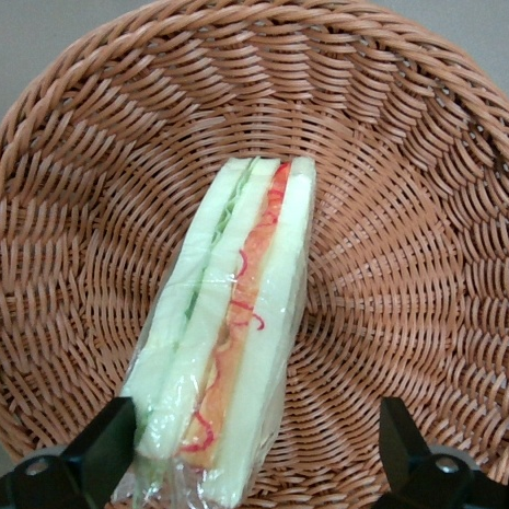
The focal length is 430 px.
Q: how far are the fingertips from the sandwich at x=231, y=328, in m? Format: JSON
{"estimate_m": 0.034}
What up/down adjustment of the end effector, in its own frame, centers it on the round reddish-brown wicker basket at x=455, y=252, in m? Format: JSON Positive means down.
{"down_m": -0.049}
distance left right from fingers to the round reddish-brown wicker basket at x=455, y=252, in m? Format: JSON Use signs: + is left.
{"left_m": -0.100}
